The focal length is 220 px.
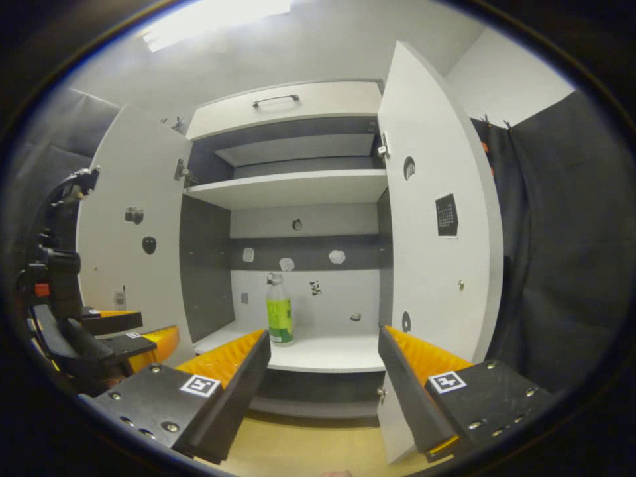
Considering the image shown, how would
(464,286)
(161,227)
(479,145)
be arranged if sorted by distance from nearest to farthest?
(479,145) → (464,286) → (161,227)

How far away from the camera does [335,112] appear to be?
0.393 meters

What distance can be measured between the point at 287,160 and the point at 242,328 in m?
0.654

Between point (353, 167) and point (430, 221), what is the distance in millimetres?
515

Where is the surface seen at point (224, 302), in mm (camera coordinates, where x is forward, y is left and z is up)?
(623, 306, -236)

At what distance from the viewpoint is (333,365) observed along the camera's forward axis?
0.393 m

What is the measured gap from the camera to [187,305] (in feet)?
1.422

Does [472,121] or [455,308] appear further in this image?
[472,121]

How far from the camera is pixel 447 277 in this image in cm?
16.9

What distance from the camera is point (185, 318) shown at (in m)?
0.406

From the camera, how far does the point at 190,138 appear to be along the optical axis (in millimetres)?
420

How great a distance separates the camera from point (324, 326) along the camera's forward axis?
2.079 ft

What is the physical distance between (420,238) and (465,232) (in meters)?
0.100

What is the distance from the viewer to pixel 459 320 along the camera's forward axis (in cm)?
13.7

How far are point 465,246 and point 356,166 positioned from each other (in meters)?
0.591

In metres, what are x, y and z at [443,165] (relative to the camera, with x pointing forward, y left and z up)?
(0.162, -0.116, 0.078)

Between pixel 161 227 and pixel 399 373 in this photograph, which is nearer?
pixel 399 373

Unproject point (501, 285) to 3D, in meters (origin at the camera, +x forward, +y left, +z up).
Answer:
(0.104, -0.127, -0.036)

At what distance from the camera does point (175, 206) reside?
1.315 feet

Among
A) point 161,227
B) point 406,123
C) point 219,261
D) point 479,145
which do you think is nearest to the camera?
point 479,145

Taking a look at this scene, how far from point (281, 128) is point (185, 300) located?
1.738 feet

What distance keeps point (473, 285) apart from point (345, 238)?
0.525 metres

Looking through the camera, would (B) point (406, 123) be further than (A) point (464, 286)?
Yes
